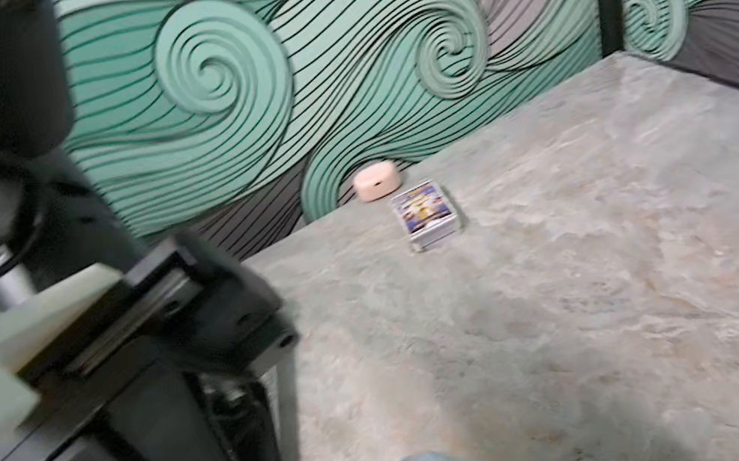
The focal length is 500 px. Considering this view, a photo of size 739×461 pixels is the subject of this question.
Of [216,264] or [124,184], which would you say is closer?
[216,264]

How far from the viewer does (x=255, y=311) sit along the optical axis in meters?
0.197

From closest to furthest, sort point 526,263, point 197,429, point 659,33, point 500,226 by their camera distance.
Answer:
point 197,429 → point 526,263 → point 500,226 → point 659,33

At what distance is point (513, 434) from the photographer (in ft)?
1.149

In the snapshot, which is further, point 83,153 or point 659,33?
point 659,33

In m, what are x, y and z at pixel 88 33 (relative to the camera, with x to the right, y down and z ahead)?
(-0.273, -0.180, 0.616)

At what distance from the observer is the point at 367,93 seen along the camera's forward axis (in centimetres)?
72.0

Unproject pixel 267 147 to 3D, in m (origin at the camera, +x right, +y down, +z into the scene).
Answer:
(-0.120, -0.094, 0.710)

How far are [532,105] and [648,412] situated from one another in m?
0.492

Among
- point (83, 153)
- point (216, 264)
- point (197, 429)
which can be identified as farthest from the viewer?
point (83, 153)

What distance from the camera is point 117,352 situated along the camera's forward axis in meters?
0.169

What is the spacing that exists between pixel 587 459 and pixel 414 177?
443 millimetres

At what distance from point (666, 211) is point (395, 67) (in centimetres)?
40.2

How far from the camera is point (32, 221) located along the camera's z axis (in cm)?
19.3

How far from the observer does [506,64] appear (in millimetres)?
762

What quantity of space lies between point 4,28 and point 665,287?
423 millimetres

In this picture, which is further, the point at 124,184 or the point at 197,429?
the point at 124,184

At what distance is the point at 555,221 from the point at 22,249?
1.468 ft

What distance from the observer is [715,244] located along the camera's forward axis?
403 millimetres

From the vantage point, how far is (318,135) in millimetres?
721

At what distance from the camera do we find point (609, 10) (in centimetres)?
75.5

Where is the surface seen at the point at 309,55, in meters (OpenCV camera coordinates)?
(-0.063, -0.196, 0.682)

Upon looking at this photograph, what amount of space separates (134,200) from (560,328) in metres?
0.531
